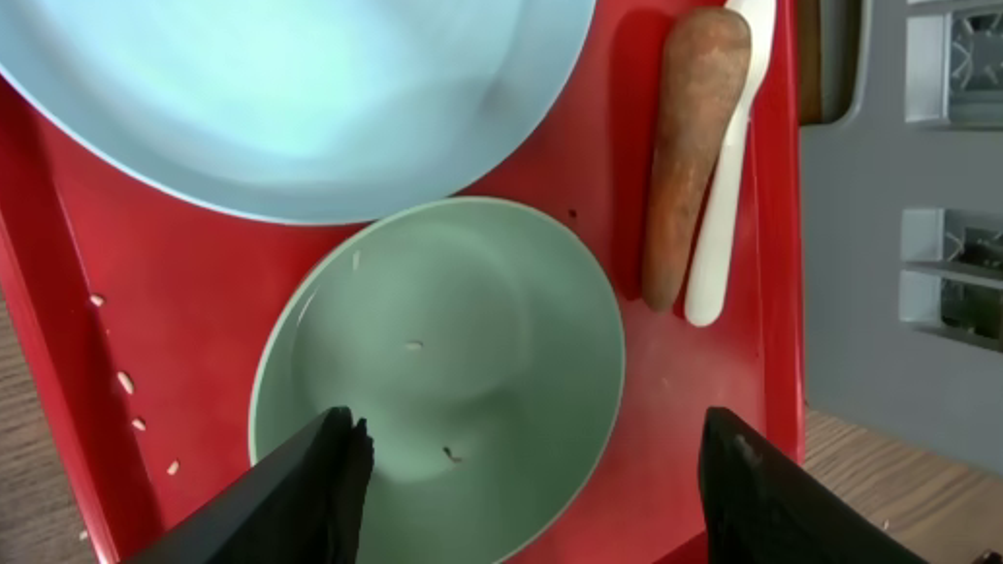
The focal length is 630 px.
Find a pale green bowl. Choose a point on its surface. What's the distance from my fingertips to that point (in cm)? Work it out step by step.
Where the fingertips would meet: at (527, 440), depth: about 9.5 cm
Pale green bowl: at (437, 375), depth: about 22.8 cm
Ahead = object depth - fingertip depth = 22.8 - 9.5 = 13.3 cm
Right of the fingertips: about -3.4 cm
Down from the fingertips: about 2.3 cm
Straight-line distance = sqrt(ahead^2 + right^2 + down^2) = sqrt(13.3^2 + (-3.4)^2 + 2.3^2) = 13.9 cm
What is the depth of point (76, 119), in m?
0.15
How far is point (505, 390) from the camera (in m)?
0.24
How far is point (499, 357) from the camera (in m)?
0.24
